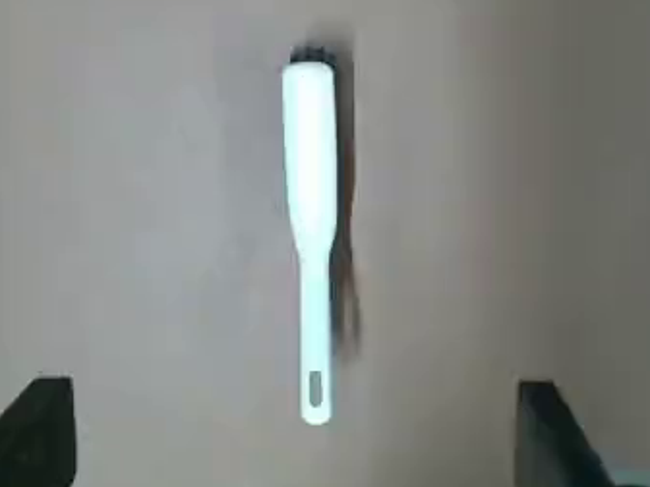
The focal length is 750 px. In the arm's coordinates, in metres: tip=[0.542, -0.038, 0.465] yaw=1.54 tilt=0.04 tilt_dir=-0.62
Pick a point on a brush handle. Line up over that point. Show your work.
Brush handle: pixel (312, 273)
Spot straight below the gripper: (351, 121)
Error right in the image ≈ -0.030 m
Error up in the image ≈ -0.112 m
Image right, in the arm's axes = (cos(yaw), sin(yaw)) = (cos(1.54), sin(1.54)) = (0.031, 1.000)
Image up, in the arm's axes = (-sin(yaw), cos(yaw)) = (-1.000, 0.031)
Move = error right × image right + error up × image up = -0.030 × (0.031, 1.000) + (-0.112) × (-1.000, 0.031) = (0.111, -0.033) m
New position = tip + move = (0.542, -0.038) + (0.111, -0.033) = (0.653, -0.071) m
Distance to move = √(0.111² + (-0.033)²) = 0.116 m
Lined up to begin with (within 0.02 m)? 0.116 ≥ 0.02, so no
